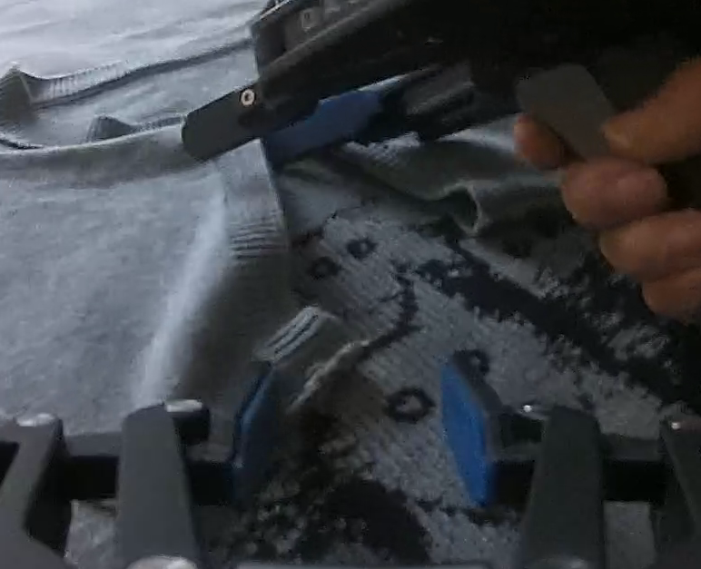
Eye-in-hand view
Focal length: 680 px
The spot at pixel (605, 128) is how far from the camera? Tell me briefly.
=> About 16.2 cm.
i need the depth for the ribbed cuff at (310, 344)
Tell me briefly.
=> 18.1 cm from the camera.
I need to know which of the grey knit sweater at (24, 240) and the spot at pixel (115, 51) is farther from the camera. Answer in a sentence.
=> The more distant is the spot at pixel (115, 51).
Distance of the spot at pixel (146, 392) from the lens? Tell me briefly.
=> 16.7 cm, roughly.
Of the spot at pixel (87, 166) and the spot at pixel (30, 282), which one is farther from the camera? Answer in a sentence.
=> My answer is the spot at pixel (87, 166).
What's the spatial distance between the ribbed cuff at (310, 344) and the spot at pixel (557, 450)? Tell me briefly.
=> About 10.0 cm, straight-line.
